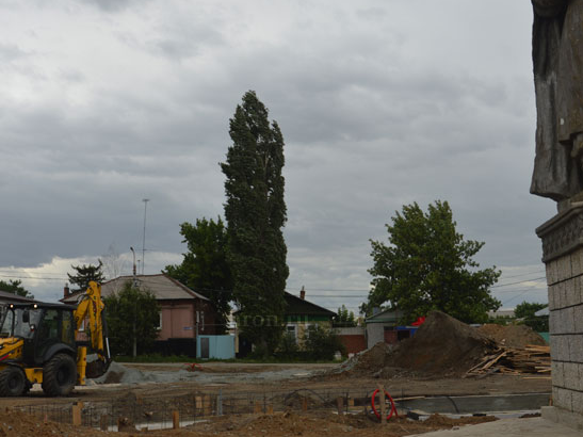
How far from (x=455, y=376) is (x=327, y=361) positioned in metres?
17.5

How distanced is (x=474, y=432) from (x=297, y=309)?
52522 mm

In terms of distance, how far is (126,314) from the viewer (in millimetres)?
42146

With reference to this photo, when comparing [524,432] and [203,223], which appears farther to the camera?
[203,223]

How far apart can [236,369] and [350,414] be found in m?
20.4

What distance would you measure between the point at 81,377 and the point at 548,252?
648 inches

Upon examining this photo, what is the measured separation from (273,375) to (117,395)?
33.3 ft

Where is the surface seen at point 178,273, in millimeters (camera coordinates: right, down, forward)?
(-9572, 4635, 61813)

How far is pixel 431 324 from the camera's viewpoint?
88.2 feet

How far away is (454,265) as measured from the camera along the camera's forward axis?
1644 inches

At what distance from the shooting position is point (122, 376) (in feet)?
87.1

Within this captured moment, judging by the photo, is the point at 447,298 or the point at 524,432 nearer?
the point at 524,432

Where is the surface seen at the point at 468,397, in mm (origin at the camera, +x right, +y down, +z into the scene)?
(3430, 3458, 14320)

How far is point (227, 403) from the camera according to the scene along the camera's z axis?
1688 cm

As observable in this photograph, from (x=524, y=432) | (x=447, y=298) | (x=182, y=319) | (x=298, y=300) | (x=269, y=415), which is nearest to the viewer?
(x=524, y=432)

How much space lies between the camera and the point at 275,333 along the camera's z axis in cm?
4116

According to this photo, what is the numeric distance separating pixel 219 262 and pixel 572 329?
160 ft

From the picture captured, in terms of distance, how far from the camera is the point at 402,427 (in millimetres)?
10799

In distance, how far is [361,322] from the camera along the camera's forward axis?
62.7 m

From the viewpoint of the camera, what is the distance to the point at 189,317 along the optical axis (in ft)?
161

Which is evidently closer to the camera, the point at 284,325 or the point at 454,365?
the point at 454,365

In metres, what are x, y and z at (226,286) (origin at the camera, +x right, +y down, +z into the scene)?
(-4.88, 5.05, 54.74)

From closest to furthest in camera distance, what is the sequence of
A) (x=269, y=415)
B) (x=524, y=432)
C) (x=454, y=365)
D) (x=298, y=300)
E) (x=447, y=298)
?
(x=524, y=432)
(x=269, y=415)
(x=454, y=365)
(x=447, y=298)
(x=298, y=300)
